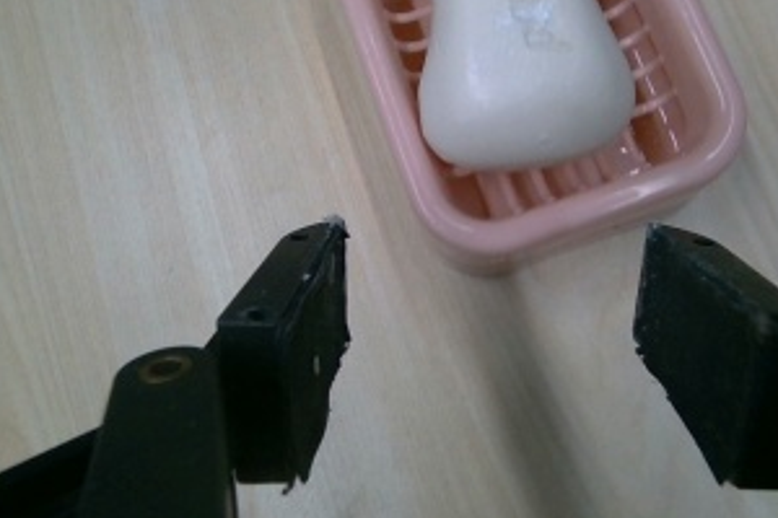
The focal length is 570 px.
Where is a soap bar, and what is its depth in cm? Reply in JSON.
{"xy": [527, 78], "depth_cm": 12.4}
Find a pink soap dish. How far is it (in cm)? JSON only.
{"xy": [501, 216], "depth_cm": 14.4}
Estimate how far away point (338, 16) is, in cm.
18.3
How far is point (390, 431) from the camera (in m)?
0.157
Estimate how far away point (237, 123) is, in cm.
17.8
